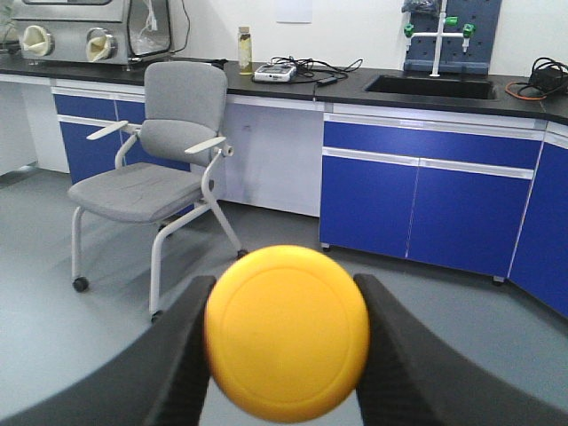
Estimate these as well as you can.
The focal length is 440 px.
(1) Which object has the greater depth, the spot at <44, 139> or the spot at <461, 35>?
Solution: The spot at <44, 139>
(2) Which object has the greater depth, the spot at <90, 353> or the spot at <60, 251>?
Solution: The spot at <60, 251>
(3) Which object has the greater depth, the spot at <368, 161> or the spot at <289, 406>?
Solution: The spot at <368, 161>
